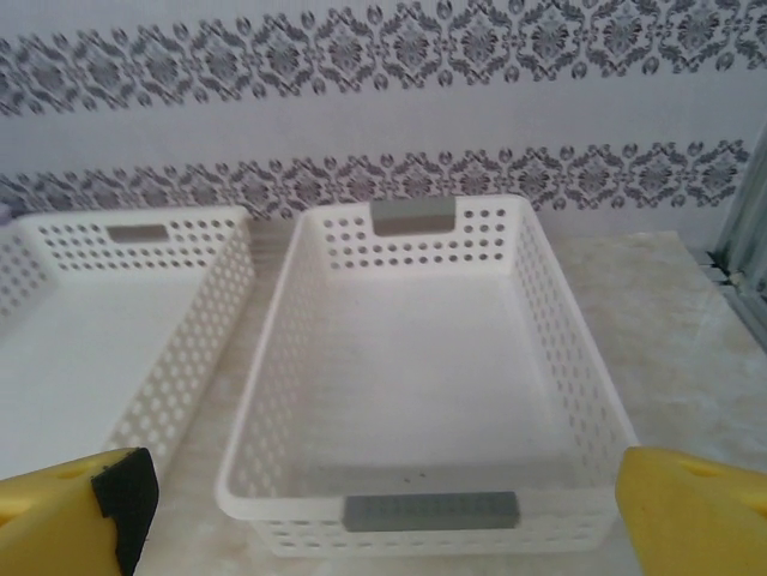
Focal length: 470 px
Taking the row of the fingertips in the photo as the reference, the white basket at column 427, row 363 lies above it.
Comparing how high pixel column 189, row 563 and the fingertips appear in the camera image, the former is lower.
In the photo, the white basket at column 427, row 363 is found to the right of the gripper.
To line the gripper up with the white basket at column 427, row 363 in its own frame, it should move 1.4 inches to the right and 5.8 inches down.
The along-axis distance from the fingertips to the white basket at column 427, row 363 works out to 10.1 inches.
